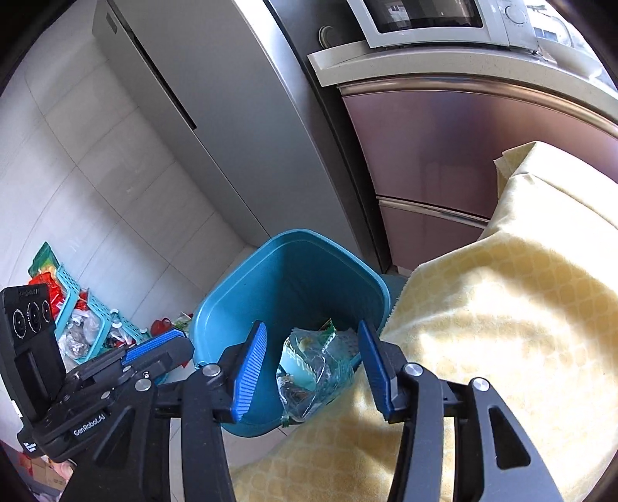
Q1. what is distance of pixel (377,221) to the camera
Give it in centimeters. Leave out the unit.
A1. 72.5

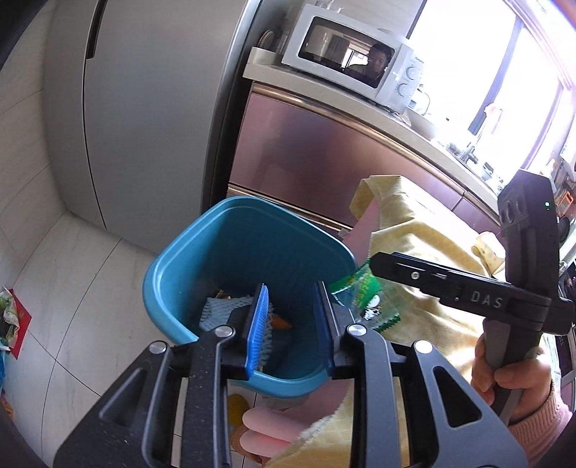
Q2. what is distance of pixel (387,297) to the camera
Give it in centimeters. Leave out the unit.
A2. 19.3

